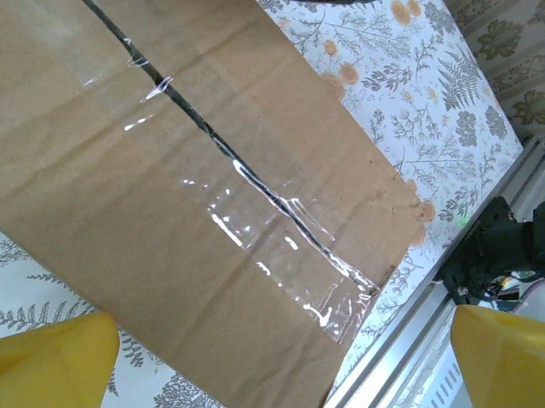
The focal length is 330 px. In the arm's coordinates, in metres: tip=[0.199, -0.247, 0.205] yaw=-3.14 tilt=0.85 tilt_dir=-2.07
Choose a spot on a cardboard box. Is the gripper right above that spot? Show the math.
Cardboard box: at (209, 258)
Spot straight below the gripper: (242, 319)
Error right in the picture ~ -0.013 m
Error up in the picture ~ 0.021 m
Picture right, in the arm's axes = (cos(yaw), sin(yaw)) = (cos(-3.14), sin(-3.14)) = (-1.000, -0.002)
Picture up, in the arm's axes = (-sin(yaw), cos(yaw)) = (0.002, -1.000)
Move = error right * picture right + error up * picture up = -0.013 * (-1.000, -0.002) + 0.021 * (0.002, -1.000) = (0.013, -0.021) m
Goal = tip + move = (0.199, -0.247) + (0.013, -0.021) = (0.212, -0.268) m
Length of the move = sqrt(0.013**2 + (-0.021)**2) = 0.025 m
Lined up (within 0.02 m)? 0.025 >= 0.02, so no
